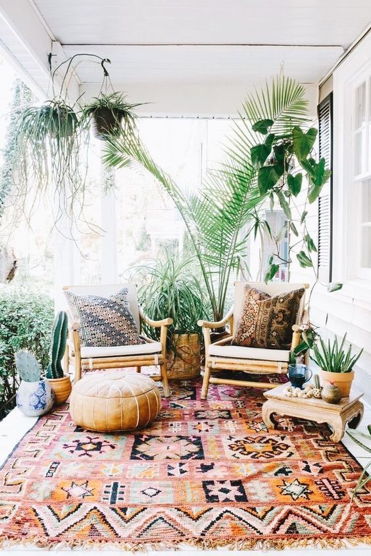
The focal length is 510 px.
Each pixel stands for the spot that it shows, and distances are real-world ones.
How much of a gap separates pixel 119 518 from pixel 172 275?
2.40m

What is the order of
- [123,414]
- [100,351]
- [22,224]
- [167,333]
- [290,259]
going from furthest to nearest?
[22,224] > [290,259] > [167,333] > [100,351] > [123,414]

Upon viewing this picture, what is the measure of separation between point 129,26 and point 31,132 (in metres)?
1.11

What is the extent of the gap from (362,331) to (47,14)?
3007 mm

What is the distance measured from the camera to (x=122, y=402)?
2.96 meters

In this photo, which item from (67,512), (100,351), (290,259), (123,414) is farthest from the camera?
(290,259)

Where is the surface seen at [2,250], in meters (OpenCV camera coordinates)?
(-2.26, -0.34, 6.37)

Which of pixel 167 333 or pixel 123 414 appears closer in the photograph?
pixel 123 414

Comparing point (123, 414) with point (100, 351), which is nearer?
point (123, 414)

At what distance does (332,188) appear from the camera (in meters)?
4.22

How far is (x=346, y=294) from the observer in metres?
3.82

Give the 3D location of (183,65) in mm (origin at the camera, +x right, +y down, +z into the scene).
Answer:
(-14, -1786, 4328)

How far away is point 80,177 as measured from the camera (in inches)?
133

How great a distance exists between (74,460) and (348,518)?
1.38 m

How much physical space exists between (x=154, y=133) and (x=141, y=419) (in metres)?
4.89

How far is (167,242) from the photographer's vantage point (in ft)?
21.0

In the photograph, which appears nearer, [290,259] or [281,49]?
[281,49]

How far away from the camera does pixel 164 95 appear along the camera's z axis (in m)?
4.80

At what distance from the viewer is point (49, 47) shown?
3676 millimetres

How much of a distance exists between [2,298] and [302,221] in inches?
96.4

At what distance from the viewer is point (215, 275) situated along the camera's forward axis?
233 inches

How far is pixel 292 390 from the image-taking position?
9.89 ft

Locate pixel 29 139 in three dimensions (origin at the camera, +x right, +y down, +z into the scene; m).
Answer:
(-0.95, -0.85, 3.15)
